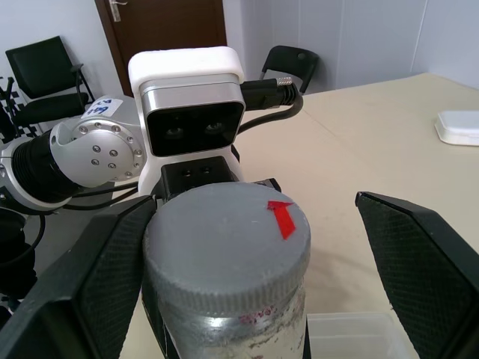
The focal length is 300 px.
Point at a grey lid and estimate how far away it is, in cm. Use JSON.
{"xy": [220, 259], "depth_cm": 7.3}
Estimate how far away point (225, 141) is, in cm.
15.4
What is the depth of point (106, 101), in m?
0.222
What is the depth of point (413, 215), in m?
0.074
